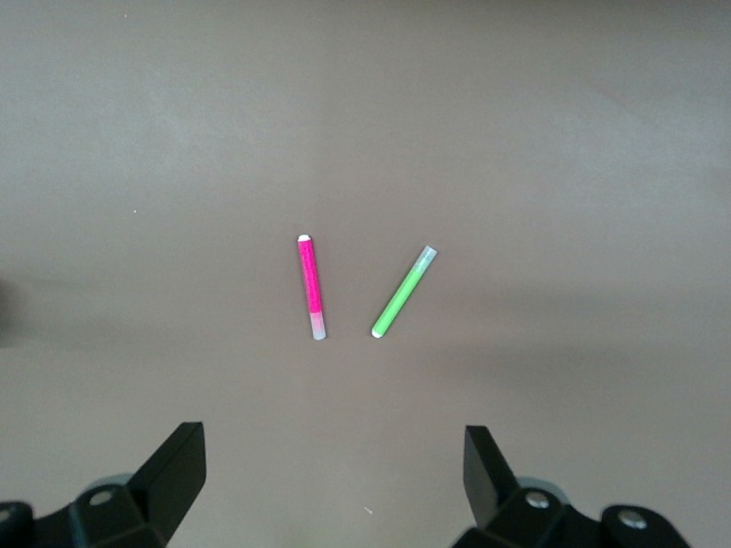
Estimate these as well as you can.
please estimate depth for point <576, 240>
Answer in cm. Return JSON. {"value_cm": 54.9}
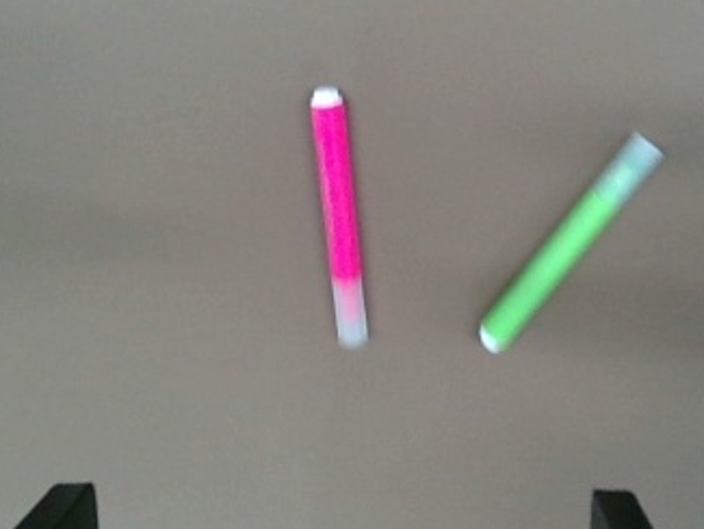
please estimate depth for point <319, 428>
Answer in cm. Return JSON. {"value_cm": 48.0}
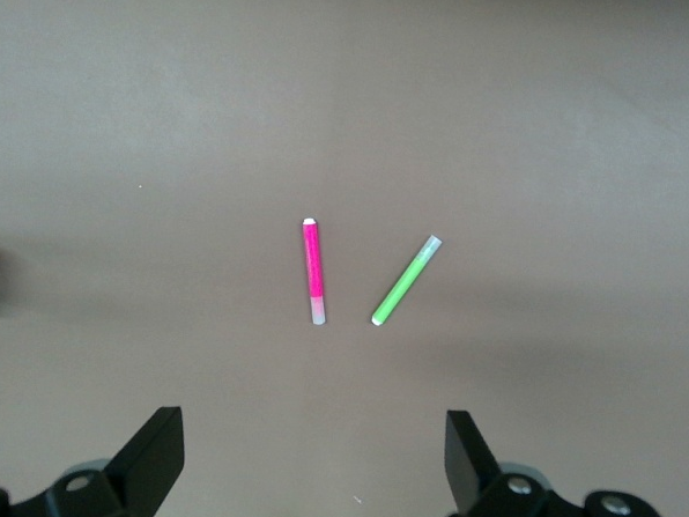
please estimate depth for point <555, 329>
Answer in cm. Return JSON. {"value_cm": 57.2}
